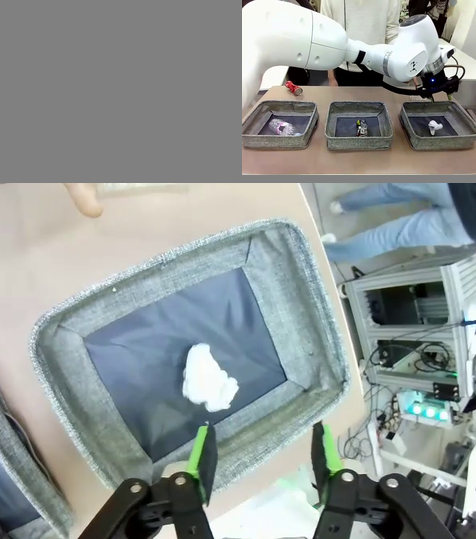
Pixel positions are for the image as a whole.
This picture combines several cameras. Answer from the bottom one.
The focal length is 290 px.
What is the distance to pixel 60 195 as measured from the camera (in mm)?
250

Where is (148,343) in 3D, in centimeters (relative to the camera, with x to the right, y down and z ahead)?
(-9.7, -2.0, 30.6)

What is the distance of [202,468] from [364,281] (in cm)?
157.1

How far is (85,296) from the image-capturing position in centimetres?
20.3

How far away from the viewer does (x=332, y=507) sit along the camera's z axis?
86 mm

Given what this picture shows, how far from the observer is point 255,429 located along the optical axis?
1.139 feet

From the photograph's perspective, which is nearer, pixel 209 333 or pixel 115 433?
pixel 115 433

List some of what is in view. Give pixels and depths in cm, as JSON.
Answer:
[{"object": "white paper wad", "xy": [209, 378], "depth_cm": 30.4}]

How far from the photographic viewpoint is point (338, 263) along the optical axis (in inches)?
63.11

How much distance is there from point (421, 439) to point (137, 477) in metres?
2.587

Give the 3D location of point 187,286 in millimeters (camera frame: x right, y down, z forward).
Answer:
(-58, -84, 318)

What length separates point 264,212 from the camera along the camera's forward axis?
1.183 ft

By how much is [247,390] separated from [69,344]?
0.701 feet

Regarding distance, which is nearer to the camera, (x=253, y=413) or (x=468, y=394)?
(x=253, y=413)

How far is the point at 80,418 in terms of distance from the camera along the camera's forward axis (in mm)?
247

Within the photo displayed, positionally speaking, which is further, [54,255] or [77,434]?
[54,255]

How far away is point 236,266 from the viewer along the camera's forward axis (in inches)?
13.39

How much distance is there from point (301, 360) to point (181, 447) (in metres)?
0.190
